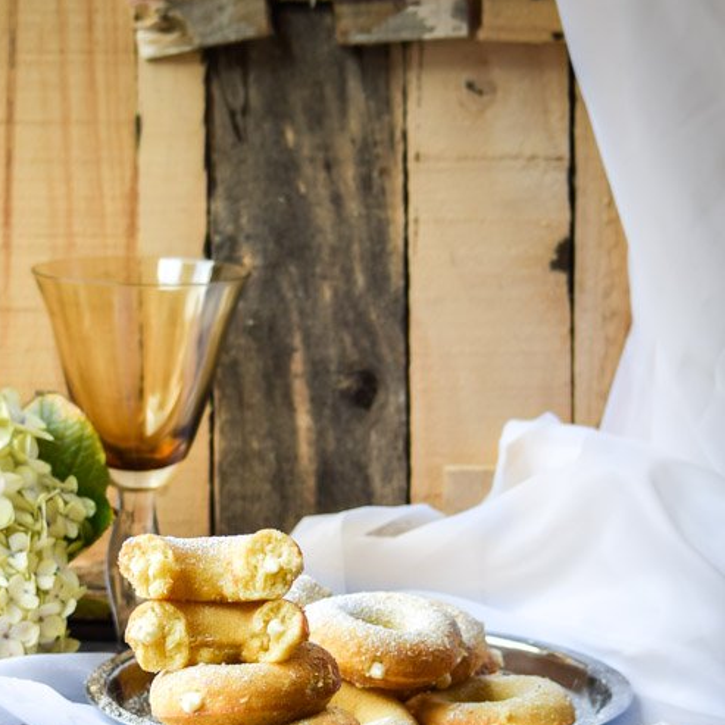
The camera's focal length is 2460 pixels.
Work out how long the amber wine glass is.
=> Looks like 19.9 centimetres.
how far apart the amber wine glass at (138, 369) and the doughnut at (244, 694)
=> Roughly 33.7 centimetres.
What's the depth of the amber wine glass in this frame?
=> Somewhere near 126.9 centimetres.
